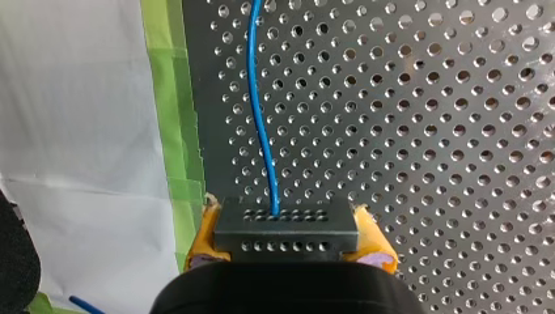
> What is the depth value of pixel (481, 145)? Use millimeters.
I'd say 298 millimeters.
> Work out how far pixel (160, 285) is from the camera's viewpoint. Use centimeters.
Approximately 47.4 centimeters.
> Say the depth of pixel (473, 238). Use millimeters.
Its depth is about 328 millimeters.
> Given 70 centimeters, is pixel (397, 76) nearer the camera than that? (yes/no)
Yes.
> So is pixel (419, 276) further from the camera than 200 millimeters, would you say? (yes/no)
Yes.
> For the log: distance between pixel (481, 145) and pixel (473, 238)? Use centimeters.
Close to 8.1 centimeters.
